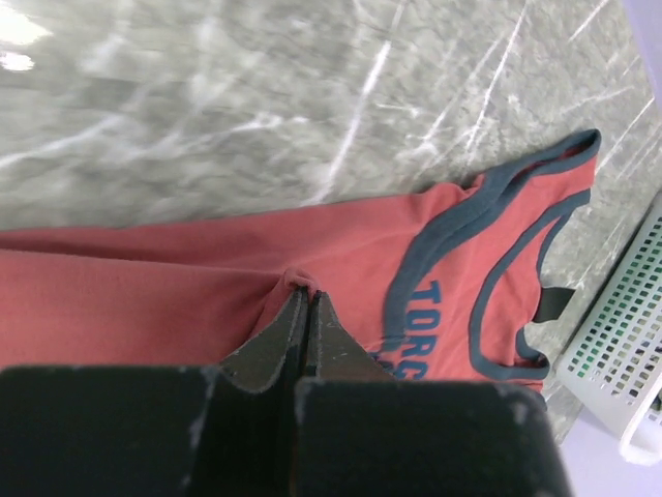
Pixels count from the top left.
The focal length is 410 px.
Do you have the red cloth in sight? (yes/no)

yes

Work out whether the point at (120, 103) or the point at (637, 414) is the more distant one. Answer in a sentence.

The farther one is the point at (637, 414).

